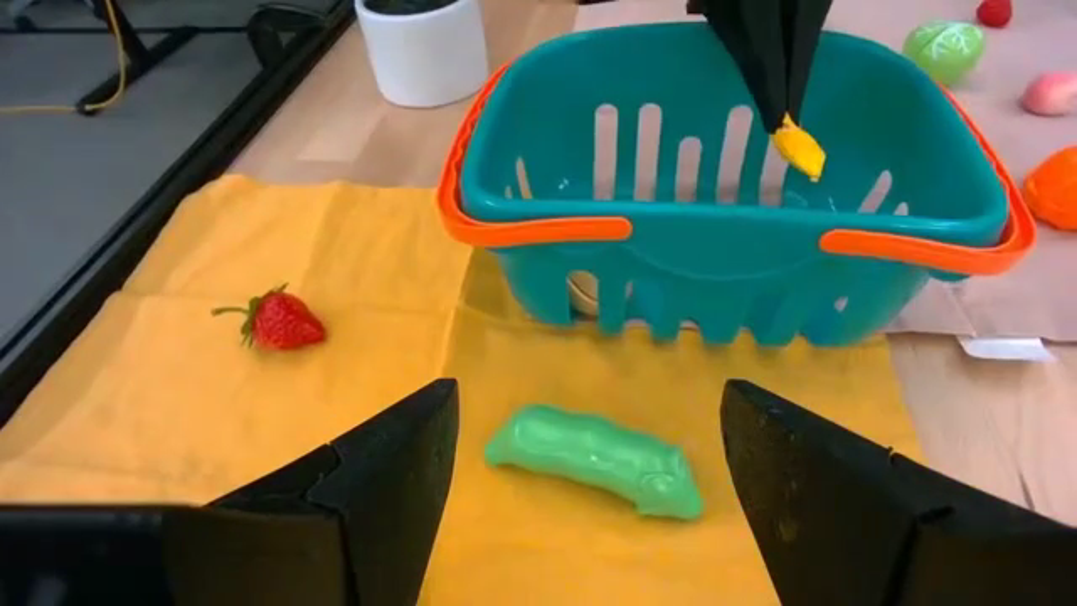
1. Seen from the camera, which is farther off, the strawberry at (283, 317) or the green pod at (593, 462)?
The strawberry
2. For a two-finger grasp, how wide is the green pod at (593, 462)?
Approx. 2.7 cm
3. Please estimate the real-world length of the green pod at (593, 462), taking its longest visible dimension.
Approx. 8.2 cm
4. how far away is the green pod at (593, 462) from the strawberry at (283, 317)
Approx. 17.3 cm
